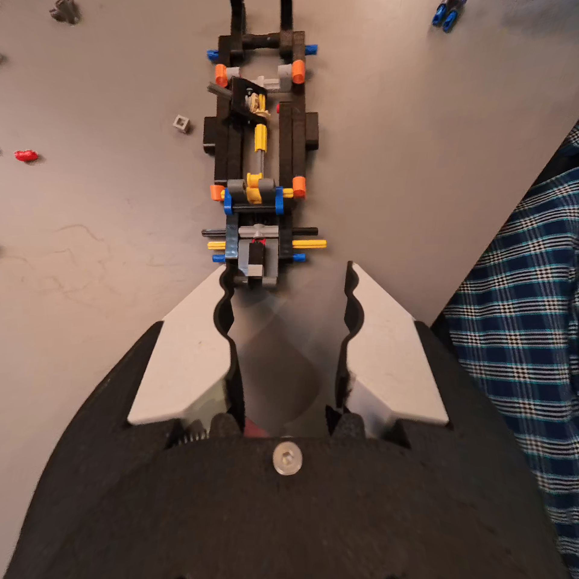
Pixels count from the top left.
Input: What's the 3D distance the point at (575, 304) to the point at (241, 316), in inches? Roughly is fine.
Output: Somewhere around 8 inches.
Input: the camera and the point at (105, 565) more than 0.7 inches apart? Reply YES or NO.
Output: YES
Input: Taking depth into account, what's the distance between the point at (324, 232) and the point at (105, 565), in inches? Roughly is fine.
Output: Estimated: 6 inches.
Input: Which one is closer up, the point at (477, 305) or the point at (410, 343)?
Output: The point at (410, 343), I think.
